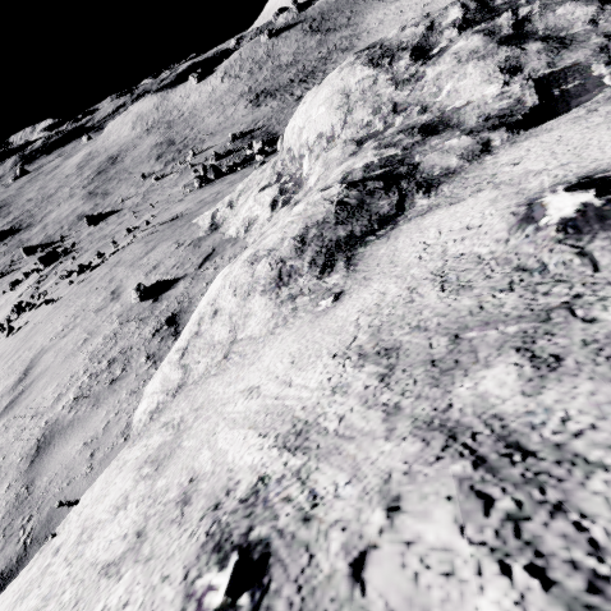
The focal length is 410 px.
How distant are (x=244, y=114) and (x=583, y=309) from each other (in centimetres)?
7568

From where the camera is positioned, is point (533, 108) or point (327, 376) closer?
point (327, 376)

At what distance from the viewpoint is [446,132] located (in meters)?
4.83

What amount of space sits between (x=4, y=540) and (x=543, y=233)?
444 centimetres

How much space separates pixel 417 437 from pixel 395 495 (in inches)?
9.9

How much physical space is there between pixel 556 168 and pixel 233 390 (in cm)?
263

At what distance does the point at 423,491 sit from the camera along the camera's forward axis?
127 centimetres

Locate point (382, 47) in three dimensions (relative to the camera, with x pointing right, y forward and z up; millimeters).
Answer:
(1189, 6916, 4095)

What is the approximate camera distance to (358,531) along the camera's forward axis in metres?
1.24

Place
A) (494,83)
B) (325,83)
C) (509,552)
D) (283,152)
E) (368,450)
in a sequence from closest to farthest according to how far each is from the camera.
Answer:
(509,552)
(368,450)
(494,83)
(325,83)
(283,152)

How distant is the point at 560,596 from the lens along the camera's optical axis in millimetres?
907

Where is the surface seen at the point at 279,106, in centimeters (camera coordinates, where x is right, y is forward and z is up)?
(-421, 6186, 2918)

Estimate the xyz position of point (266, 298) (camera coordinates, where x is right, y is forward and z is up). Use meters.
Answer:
(-0.36, 3.66, 0.06)

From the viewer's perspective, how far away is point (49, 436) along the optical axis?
4222 mm

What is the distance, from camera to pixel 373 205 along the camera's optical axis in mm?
4061

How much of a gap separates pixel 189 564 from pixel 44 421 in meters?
4.28

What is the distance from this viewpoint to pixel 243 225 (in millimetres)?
7893

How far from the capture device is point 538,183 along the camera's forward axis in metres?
2.88

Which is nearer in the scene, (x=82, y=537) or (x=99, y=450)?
(x=82, y=537)

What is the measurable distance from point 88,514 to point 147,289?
4978 millimetres

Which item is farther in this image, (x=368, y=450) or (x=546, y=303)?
(x=546, y=303)

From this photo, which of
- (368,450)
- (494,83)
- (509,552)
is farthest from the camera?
(494,83)

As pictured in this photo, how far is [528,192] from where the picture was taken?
2779 millimetres
